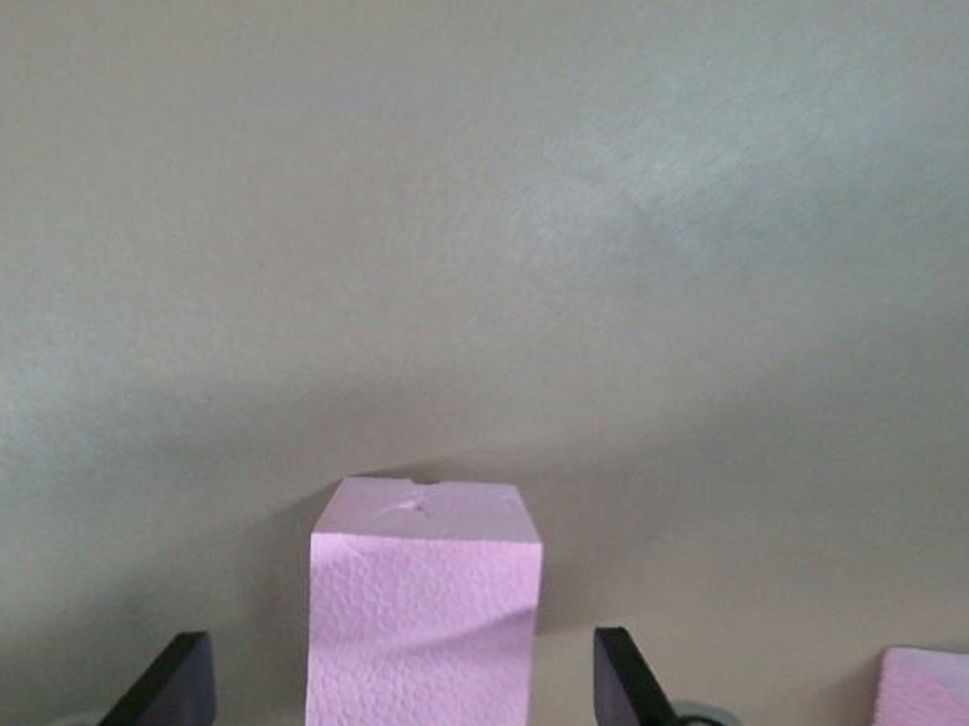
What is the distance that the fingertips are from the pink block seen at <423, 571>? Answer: 17mm
